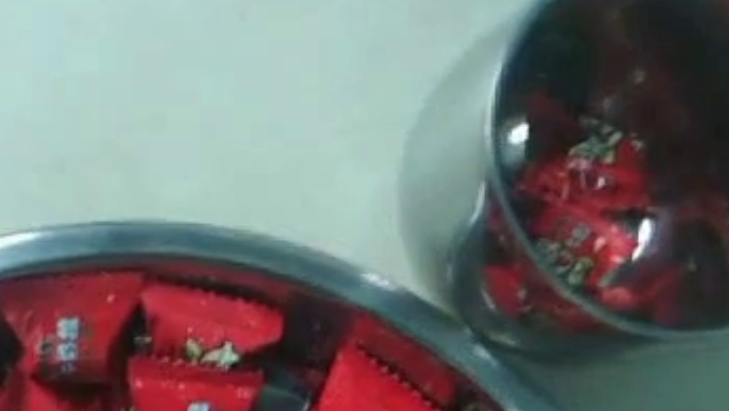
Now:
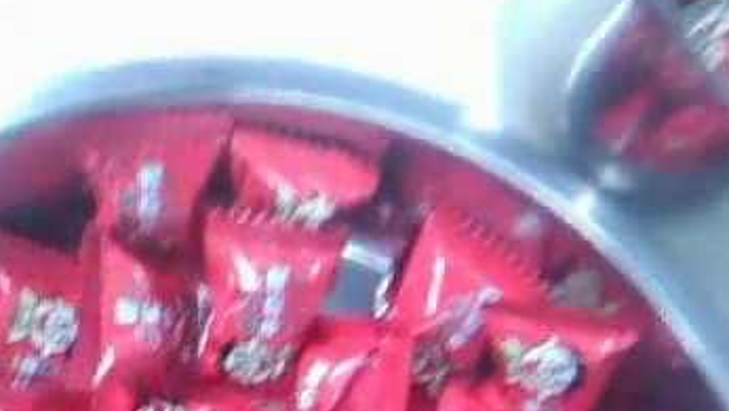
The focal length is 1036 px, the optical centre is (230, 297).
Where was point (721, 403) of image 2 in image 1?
out of view
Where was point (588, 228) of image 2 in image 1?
[478, 377]
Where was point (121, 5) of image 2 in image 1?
[56, 142]
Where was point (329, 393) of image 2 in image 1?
out of view
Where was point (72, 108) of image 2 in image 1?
out of view
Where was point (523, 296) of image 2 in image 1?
out of view
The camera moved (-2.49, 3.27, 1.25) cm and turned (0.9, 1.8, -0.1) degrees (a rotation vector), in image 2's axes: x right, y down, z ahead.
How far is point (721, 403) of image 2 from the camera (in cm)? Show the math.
Same point in image 1: out of view, so can't triangulate
Estimated depth ≈ 20.0 cm
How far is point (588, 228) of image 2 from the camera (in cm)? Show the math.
Same point in image 1: (478, 377)
Lens distortion: small
Without the rotation = (478, 377) rotated by (-0.9, -1.8, 0.1) degrees = (444, 393)
Shift in y = 393 − 228 = 165 px
Pixels from centre = 393 − 297 = 96 px
Depth = (focal length × move down − pixels from centre × move ahead) / shift = (1036 × 3.27 − 96 × 1.25) / 165 = (3387.72 − 120) / 165 = 3267.72 / 165 = 19.8 cm
